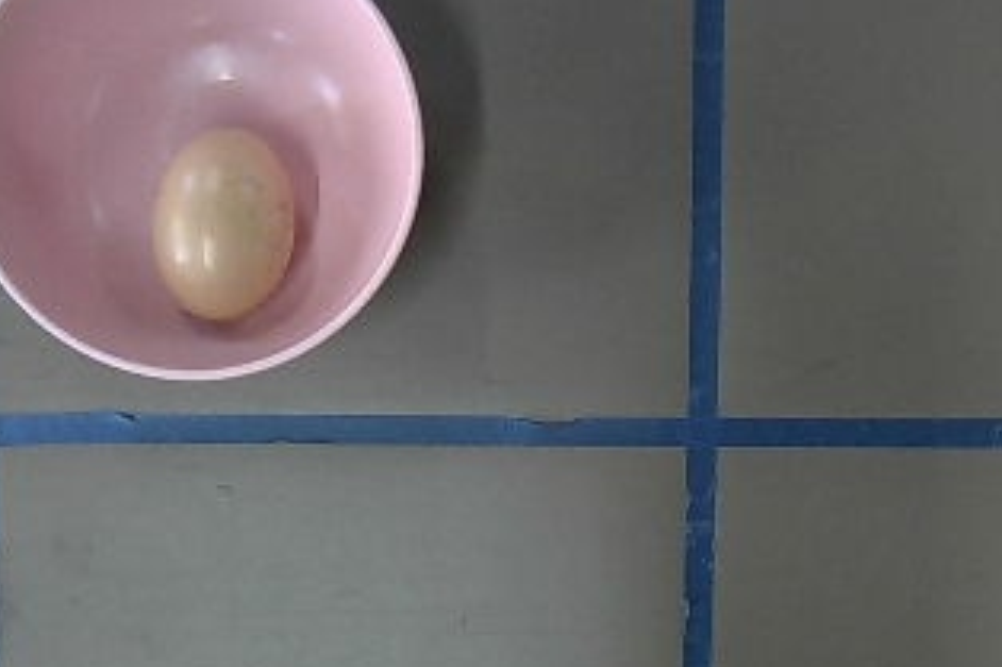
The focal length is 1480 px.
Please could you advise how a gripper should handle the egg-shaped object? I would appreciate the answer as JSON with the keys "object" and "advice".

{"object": "egg-shaped object", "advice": "Grip it gently around its sides, since it may be fragile and its smooth surface could slip, and lift it slowly without knocking anything nearby."}

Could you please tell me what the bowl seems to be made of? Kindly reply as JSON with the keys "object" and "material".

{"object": "bowl", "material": "plastic"}

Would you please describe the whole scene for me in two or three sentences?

A pink bowl holding a single peach-coloured, egg-shaped object sits at the upper left, partly out of view. The surface beneath is a plain grey, crossed by two blue strips that look like tape. The rest of the surface is empty.

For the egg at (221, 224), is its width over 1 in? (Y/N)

Y.

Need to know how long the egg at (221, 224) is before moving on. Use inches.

2.4

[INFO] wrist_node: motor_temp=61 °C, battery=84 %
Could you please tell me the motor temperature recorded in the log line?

61 °C

